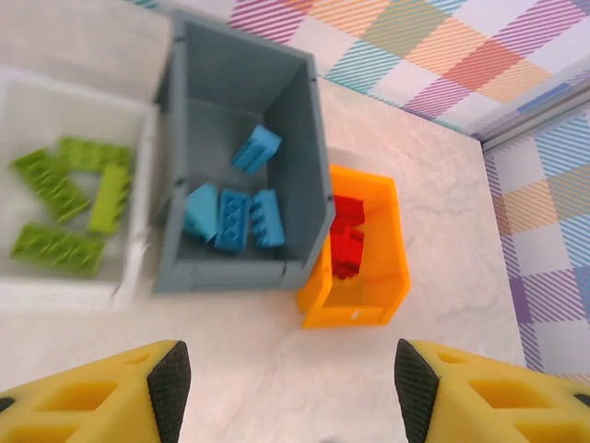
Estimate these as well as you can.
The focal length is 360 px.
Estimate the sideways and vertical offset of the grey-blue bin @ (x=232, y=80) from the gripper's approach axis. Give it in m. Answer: 0.065 m to the left, 0.037 m up
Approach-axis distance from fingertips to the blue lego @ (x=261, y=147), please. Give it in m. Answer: 0.324 m
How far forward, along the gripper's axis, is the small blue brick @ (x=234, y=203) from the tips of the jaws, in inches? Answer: 11.9 in
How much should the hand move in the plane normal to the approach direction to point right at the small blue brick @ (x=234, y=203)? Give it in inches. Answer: 2.4 in to the left, 3.3 in down
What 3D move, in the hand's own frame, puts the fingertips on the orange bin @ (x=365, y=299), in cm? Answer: 9.8 cm to the right, 22.1 cm down, 30.7 cm forward
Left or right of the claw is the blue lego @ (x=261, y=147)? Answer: left
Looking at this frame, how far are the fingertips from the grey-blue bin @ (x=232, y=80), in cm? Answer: 38.3 cm
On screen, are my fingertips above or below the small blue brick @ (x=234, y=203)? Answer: below
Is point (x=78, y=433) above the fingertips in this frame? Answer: no
